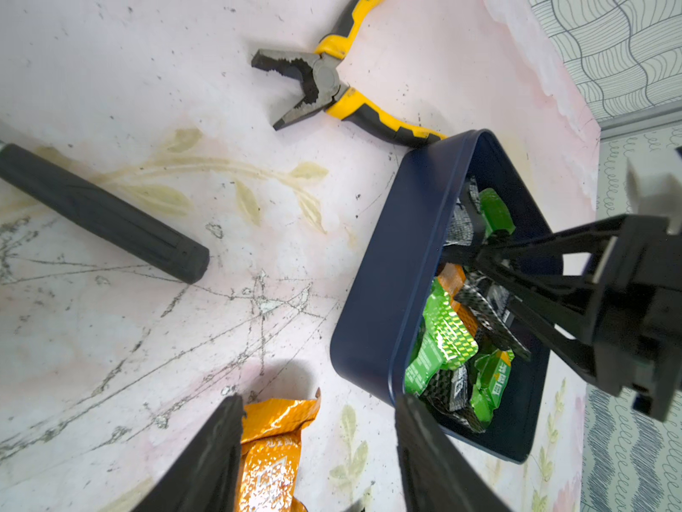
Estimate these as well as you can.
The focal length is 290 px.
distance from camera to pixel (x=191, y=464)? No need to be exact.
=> 0.06 m
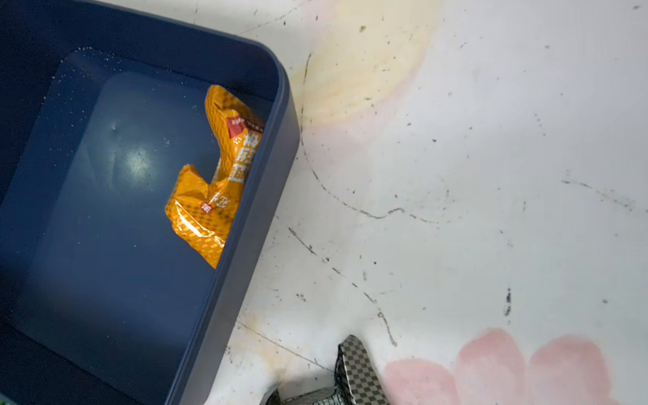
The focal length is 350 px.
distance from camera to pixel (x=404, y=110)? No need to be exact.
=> 0.22 m
